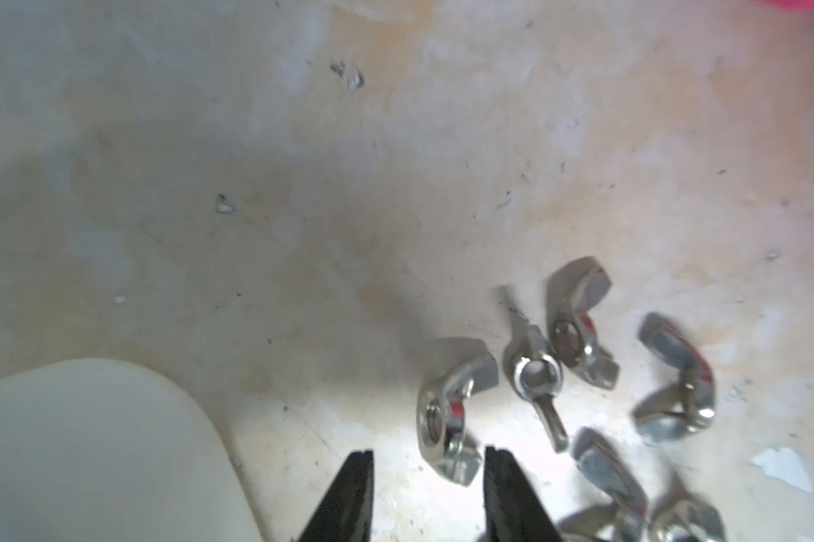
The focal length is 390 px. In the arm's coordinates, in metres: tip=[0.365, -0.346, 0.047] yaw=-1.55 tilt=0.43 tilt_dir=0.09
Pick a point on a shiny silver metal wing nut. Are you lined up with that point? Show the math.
Shiny silver metal wing nut: pixel (447, 446)
Going straight down, the gripper lands at: (442, 417)
Gap right in the picture: about 0.002 m
Gap up in the picture: about -0.009 m
Picture right, in the arm's axes = (cos(yaw), sin(yaw)) = (cos(-1.55), sin(-1.55)) = (0.021, -1.000)
Picture up, in the arm's axes = (-sin(yaw), cos(yaw)) = (1.000, 0.021)
Move = gap right * picture right + gap up * picture up = 0.002 * (0.021, -1.000) + (-0.009) * (1.000, 0.021) = (-0.009, -0.002) m
Target = tip + move = (0.365, -0.346) + (-0.009, -0.002) = (0.356, -0.348) m
Distance to move = sqrt((-0.009)^2 + (-0.002)^2) = 0.009 m
Lined up (within 0.02 m)? 0.009 < 0.02, so yes
